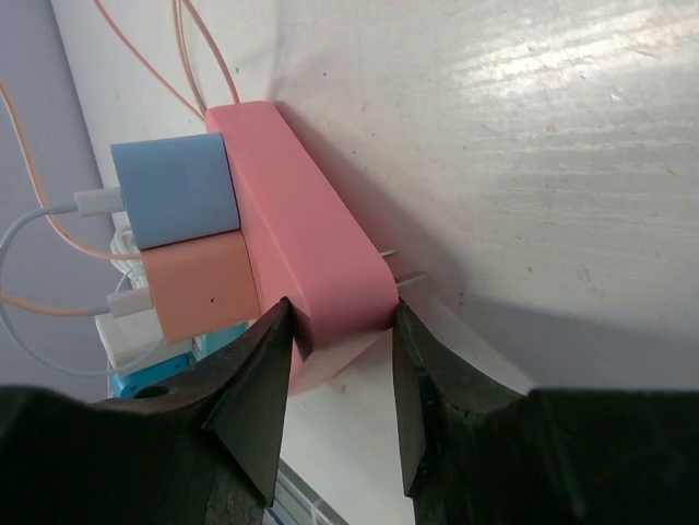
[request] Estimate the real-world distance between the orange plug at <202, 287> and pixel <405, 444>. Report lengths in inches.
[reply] 4.6 in
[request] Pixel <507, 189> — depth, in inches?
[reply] 4.9 in
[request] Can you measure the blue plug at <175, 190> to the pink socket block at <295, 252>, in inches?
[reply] 2.7 in
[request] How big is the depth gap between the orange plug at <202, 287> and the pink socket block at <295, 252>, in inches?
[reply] 1.7 in
